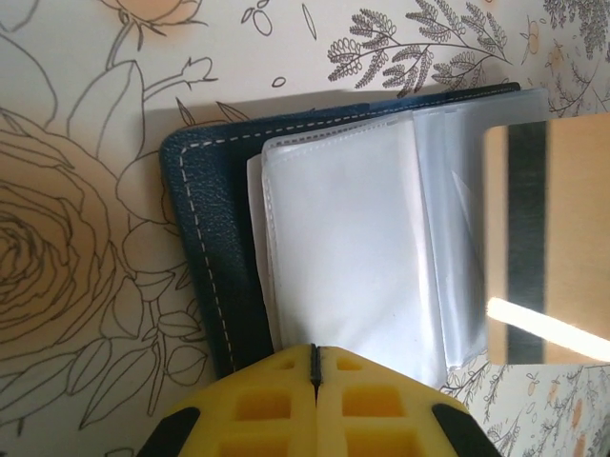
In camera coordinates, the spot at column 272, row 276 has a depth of eighty-two millimetres.
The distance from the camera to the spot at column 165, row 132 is seventy-five millimetres.
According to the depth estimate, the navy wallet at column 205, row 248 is seventy-five millimetres from the camera.
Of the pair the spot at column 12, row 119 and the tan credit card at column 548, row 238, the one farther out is the tan credit card at column 548, row 238.
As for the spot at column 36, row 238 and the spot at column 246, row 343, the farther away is the spot at column 246, row 343.
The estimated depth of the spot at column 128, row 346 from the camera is seventy-four millimetres.
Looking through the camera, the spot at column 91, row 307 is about sixty-nine millimetres away.
